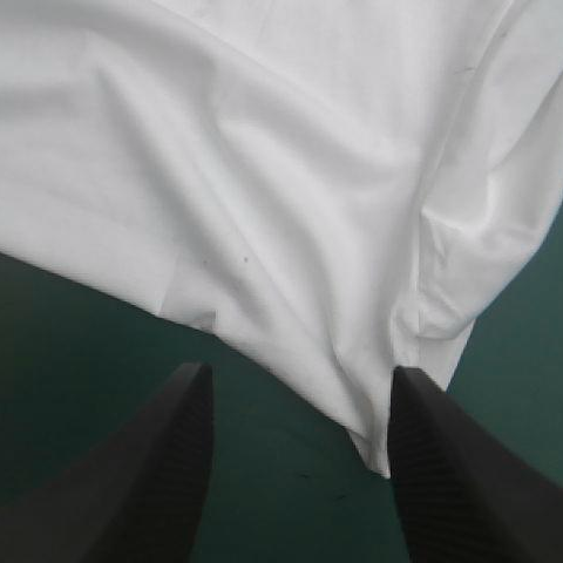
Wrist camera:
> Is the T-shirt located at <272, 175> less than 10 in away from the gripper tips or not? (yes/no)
Yes.
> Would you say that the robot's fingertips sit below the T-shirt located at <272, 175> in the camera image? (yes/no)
Yes.
